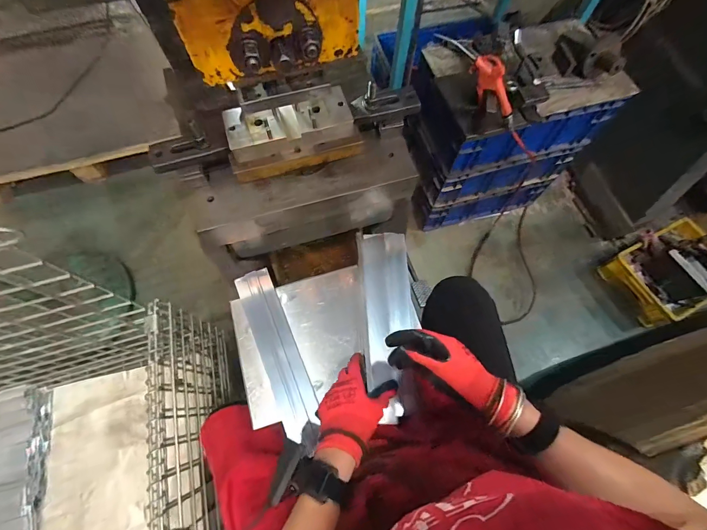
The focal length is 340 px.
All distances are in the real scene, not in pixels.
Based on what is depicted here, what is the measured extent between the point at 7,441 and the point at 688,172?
2229mm

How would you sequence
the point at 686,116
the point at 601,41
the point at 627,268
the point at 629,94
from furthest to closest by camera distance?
the point at 627,268 → the point at 686,116 → the point at 629,94 → the point at 601,41

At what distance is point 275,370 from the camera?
575mm

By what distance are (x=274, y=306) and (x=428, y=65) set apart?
2.432 ft

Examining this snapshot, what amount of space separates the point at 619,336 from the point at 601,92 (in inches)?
30.73

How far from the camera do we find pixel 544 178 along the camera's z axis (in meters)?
1.154

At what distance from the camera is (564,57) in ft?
2.835

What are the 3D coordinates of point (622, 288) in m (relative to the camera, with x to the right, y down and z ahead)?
(0.940, 0.082, 1.180)

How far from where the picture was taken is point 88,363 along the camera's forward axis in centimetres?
88.2

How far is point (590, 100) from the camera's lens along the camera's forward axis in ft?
2.846

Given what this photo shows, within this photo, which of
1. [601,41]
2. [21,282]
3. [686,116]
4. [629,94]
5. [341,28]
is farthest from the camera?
[686,116]

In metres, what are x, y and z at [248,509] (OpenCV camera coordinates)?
(-0.151, 0.351, 0.485)

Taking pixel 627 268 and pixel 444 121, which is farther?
pixel 627 268

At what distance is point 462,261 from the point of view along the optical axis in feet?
4.006

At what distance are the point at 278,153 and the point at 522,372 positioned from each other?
1.130 m

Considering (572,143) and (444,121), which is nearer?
(444,121)

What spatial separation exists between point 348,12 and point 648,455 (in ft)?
2.226

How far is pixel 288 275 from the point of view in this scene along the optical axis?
1.198 metres

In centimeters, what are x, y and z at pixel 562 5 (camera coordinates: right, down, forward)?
(75.3, -93.6, 121.5)

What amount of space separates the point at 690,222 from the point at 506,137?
0.896 metres

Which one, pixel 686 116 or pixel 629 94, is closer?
pixel 629 94

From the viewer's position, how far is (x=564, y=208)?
1353 mm

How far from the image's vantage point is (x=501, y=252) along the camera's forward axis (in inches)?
50.49
